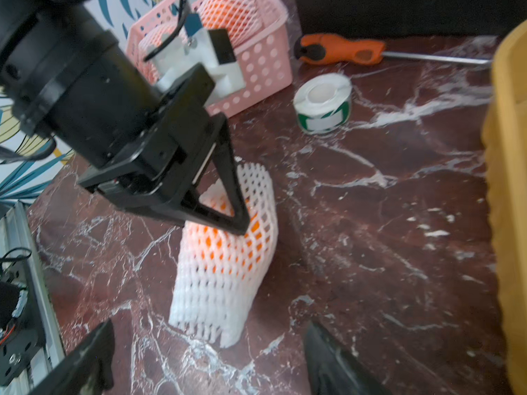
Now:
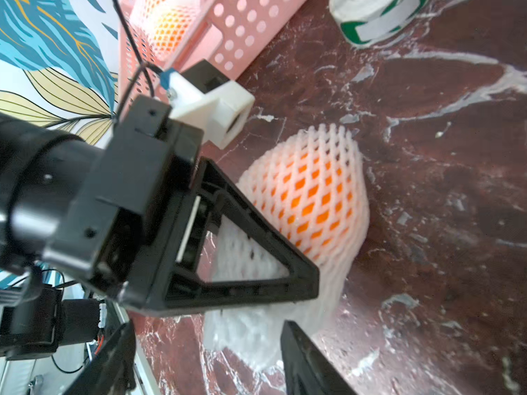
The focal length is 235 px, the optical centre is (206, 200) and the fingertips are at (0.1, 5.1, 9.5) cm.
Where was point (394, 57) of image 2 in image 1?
[324, 145]
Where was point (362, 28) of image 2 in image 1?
[309, 121]
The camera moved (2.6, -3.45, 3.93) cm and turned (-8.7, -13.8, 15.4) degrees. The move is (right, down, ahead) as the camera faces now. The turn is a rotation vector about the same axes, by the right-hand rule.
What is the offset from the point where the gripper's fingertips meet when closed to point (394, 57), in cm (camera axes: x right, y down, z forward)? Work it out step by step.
In image 1: (324, 145)
Lens distortion: small, but non-square pixels can throw off triangulation
Estimated depth: about 15.8 cm
Right of the camera: about 12.7 cm
Down from the camera: about -9.0 cm
Offset = (right, down, depth) - fingertips = (12.7, -9.0, 15.8) - (0.1, 5.1, 9.5) = (12.6, -14.1, 6.3) cm
Between the fingers? no
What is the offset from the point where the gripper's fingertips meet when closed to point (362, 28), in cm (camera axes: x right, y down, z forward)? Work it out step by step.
In image 1: (309, 121)
Lens distortion: small
Without the rotation = (309, 121) rotated by (8.7, 13.8, -15.4) degrees = (360, 24)
Shift in y = 24 - 28 = -4 px, too small to triangulate
Estimated depth: about 16.0 cm
Right of the camera: about 10.6 cm
Down from the camera: about -10.9 cm
Offset = (right, down, depth) - fingertips = (10.6, -10.9, 16.0) - (0.1, 5.1, 9.5) = (10.5, -16.0, 6.5) cm
Between the fingers? no
